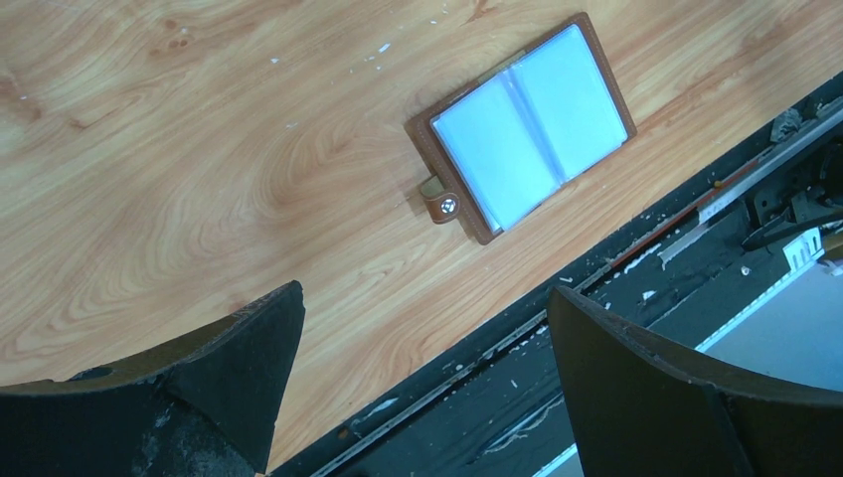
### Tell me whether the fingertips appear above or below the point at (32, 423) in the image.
above

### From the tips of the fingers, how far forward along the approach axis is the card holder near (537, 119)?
7.2 in

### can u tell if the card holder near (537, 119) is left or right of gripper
right

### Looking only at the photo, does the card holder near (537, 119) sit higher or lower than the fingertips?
higher

